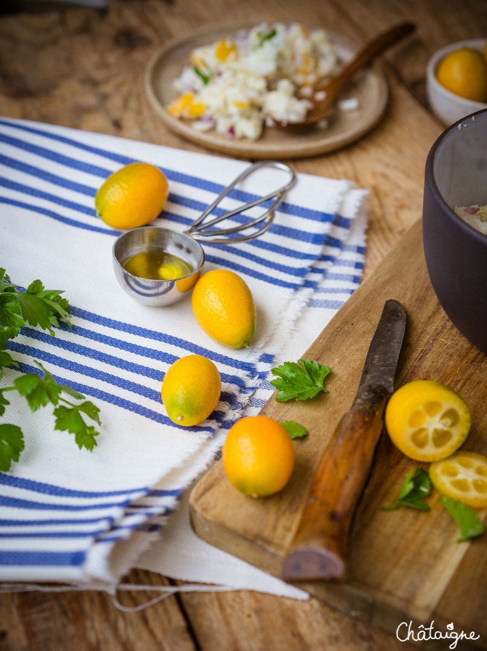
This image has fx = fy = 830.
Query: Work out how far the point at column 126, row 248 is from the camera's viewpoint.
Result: around 52.4 cm
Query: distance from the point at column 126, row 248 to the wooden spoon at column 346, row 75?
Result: around 28.2 cm
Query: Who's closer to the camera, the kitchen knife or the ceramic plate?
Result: the kitchen knife
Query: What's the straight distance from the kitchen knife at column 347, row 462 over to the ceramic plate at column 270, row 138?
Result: around 33.3 cm
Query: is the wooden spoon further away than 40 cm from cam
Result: yes
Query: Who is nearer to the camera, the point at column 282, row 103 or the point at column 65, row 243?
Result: the point at column 65, row 243
